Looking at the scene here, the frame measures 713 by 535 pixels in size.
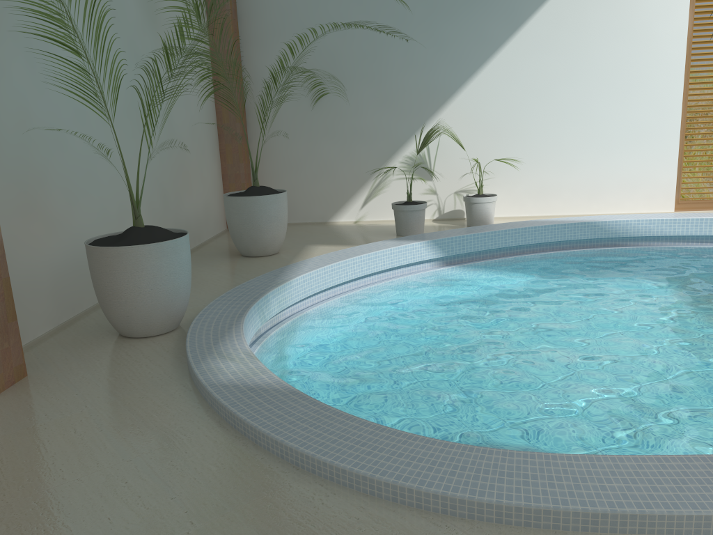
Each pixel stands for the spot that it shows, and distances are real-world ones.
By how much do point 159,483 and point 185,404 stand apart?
0.70m

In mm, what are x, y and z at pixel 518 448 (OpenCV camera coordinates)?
(789, 884, 3009)

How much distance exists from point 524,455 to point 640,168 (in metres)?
6.39

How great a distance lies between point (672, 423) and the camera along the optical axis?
318 centimetres

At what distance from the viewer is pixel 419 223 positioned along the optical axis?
7.09 metres

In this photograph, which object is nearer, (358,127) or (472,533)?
(472,533)

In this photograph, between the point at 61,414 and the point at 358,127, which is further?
the point at 358,127

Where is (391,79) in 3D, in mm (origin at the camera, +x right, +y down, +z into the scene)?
(441, -2354, 7747)

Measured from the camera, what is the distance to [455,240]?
6.61 m

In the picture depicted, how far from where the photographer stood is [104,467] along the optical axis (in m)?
2.54

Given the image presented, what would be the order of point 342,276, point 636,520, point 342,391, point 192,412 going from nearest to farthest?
point 636,520 → point 192,412 → point 342,391 → point 342,276

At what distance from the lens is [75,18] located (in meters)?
4.64

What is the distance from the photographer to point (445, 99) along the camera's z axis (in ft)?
25.4

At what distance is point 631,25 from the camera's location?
732 centimetres

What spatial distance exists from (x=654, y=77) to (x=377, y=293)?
4535 mm

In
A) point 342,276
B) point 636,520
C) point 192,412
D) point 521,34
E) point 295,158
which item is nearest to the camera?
point 636,520

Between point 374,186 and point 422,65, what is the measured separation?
1618mm

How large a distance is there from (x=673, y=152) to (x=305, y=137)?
4597 mm

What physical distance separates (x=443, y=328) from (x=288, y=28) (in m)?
4.81

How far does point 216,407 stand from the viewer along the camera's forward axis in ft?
9.67

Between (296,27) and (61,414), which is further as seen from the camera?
(296,27)

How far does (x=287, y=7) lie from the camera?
7670 millimetres

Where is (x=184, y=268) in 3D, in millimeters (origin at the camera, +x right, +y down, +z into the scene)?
(-1137, 7, 4074)
